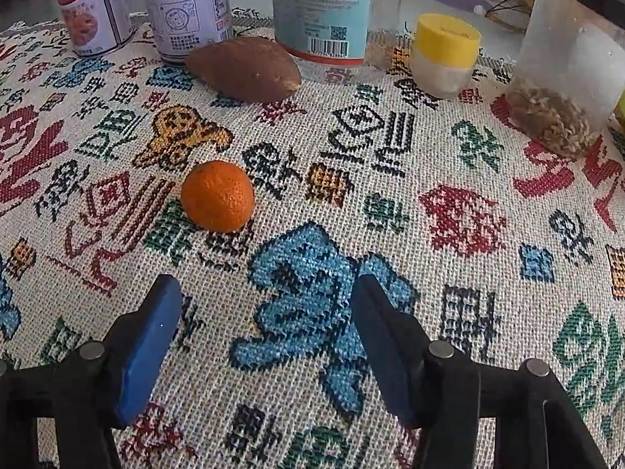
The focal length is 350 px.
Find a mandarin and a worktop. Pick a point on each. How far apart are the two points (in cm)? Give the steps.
Mandarin: pixel (217, 195), depth ≈ 13.6 cm
Worktop: pixel (457, 255), depth ≈ 13.7 cm
Offset in the image plane ≈ 10.8 cm
Depth offset = 13.7 - 13.6 = 0.1 cm
Straight-line distance = √(offset in the image plane² + depth offset²) = √(10.8² + 0.1²) = 10.8 cm
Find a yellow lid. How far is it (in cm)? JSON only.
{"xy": [446, 62], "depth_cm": 18.9}
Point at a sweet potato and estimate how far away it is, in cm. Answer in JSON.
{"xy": [242, 68], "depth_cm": 19.0}
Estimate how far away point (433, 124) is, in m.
0.191
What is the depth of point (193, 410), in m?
0.105
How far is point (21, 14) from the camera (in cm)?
237.2
